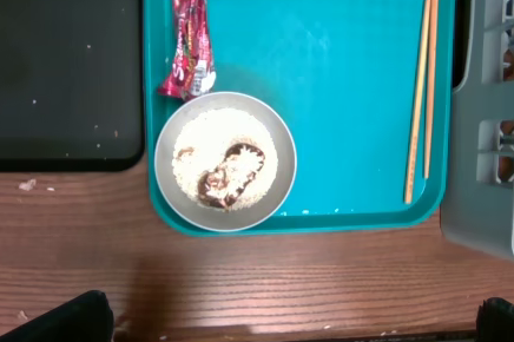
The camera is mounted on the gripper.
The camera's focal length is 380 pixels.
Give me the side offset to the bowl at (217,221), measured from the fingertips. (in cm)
Something like 7.0 centimetres to the left.

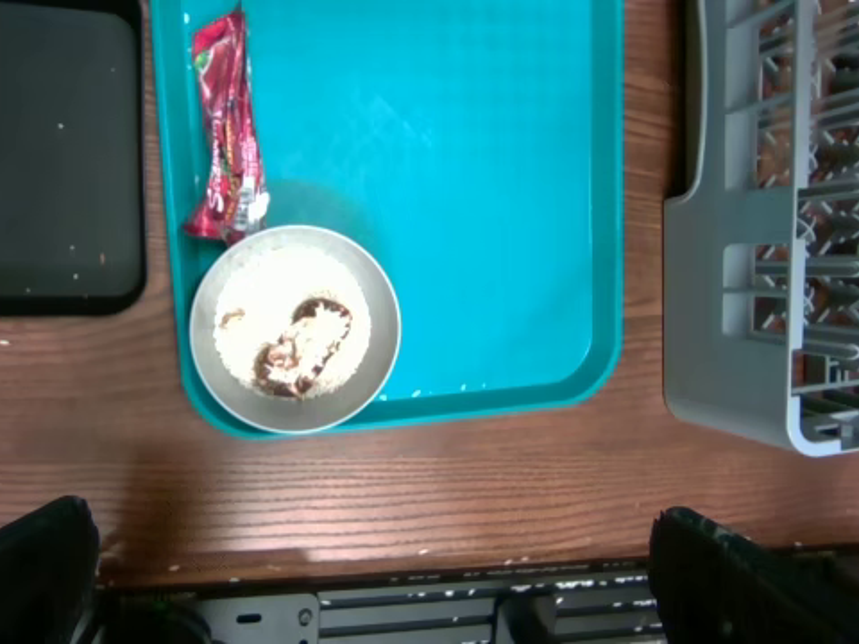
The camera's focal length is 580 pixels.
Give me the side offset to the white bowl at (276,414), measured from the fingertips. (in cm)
Something like 5.9 centimetres to the left.

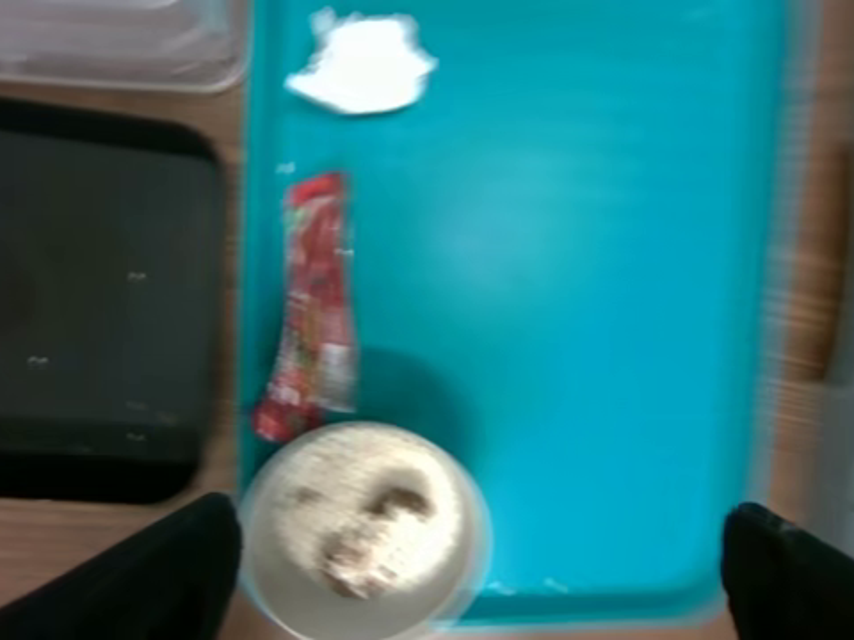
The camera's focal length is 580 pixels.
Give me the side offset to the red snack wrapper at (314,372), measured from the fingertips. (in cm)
Something like 8.6 centimetres to the left.

